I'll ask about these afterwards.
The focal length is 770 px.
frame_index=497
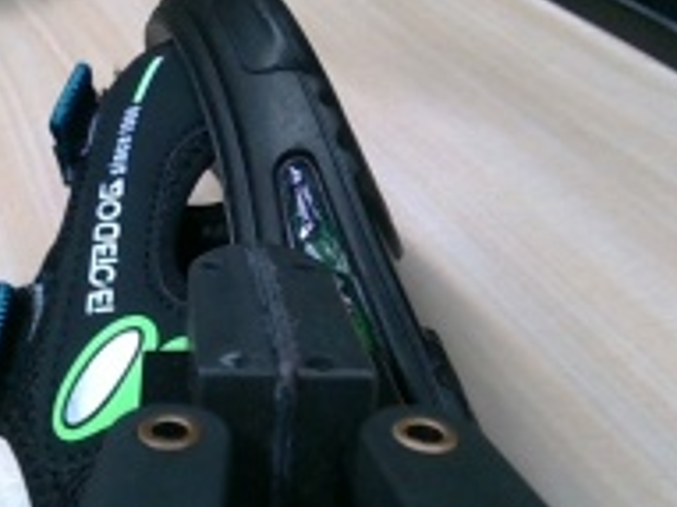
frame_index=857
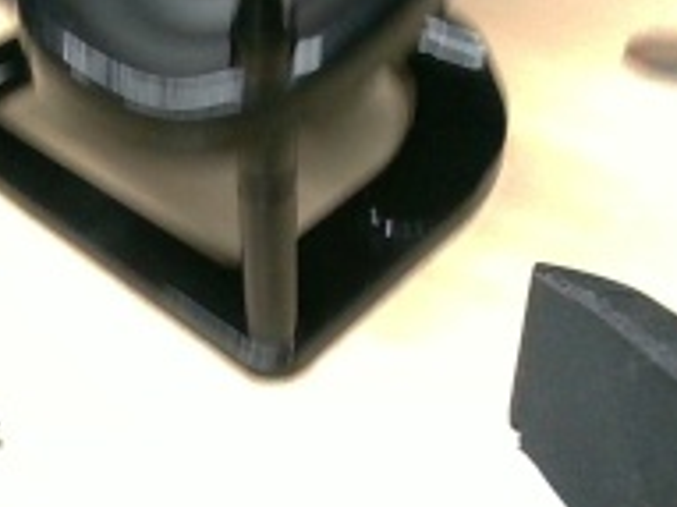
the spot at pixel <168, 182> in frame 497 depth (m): 0.14
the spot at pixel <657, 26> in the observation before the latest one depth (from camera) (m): 0.25
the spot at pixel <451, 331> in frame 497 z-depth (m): 0.20
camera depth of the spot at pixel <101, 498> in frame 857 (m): 0.22
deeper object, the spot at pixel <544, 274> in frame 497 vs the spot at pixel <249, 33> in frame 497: spot at pixel <544, 274> in frame 497
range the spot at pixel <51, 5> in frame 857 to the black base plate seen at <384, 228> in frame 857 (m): 0.14
